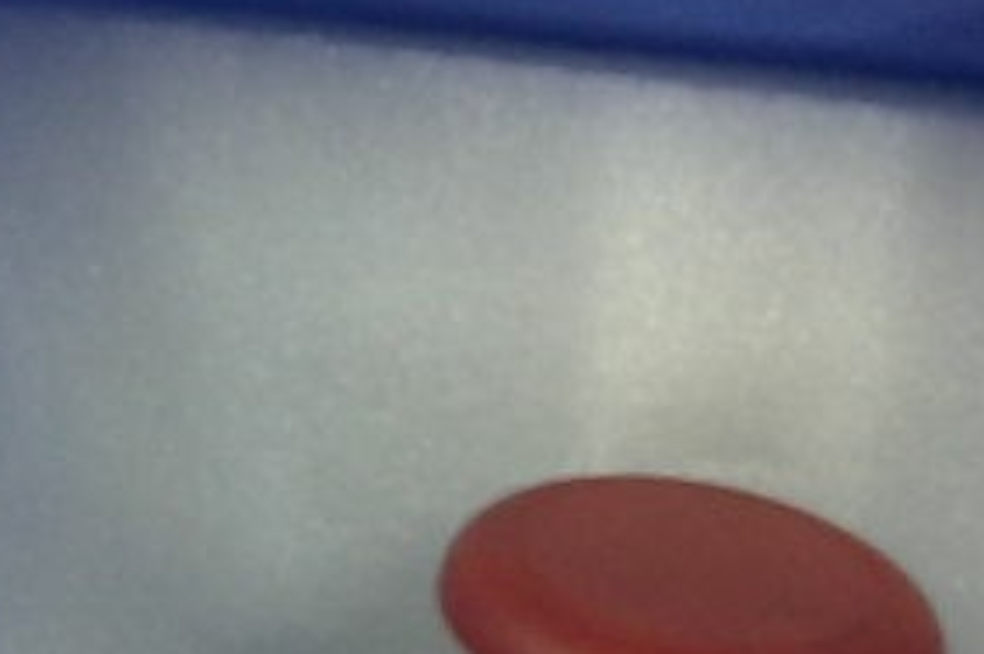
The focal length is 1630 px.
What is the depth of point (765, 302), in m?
0.15
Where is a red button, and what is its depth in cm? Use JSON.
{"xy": [705, 631], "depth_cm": 13.2}
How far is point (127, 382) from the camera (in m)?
0.16
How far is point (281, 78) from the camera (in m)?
0.15
